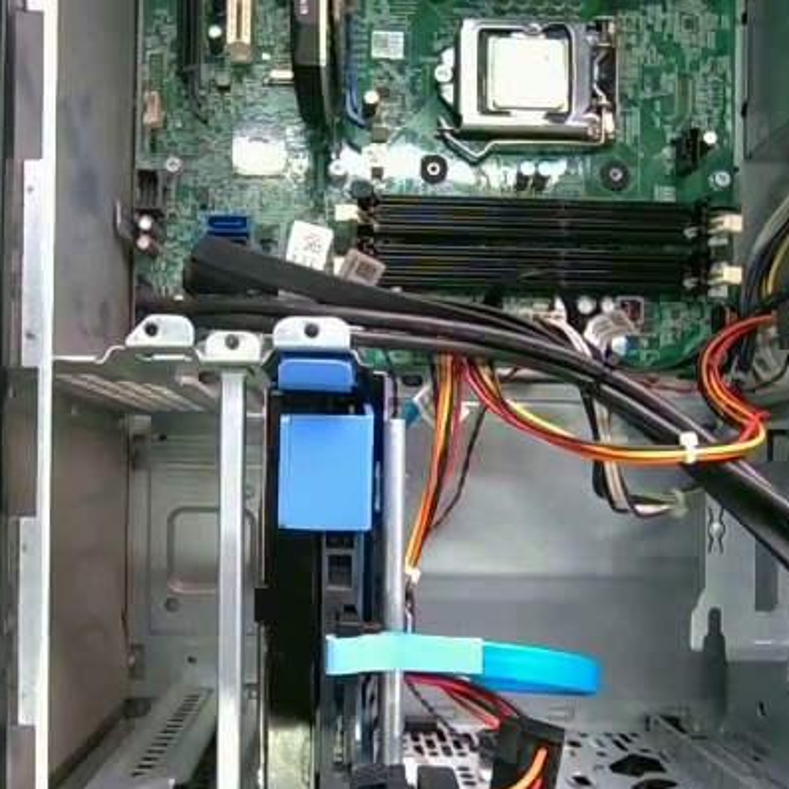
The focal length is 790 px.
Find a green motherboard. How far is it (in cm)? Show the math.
Pixel: (227, 148)
Edge pixels: (138, 145), (732, 145)
Apparent size = 732 - 138 = 594 px
Actual size ~ 24.7 cm
Distance = focal length * actual size / apparent size = 790 * 24.7 / 594 = 32.9 cm
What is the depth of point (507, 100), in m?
0.32
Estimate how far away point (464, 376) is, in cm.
26.8
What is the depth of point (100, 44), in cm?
27.8
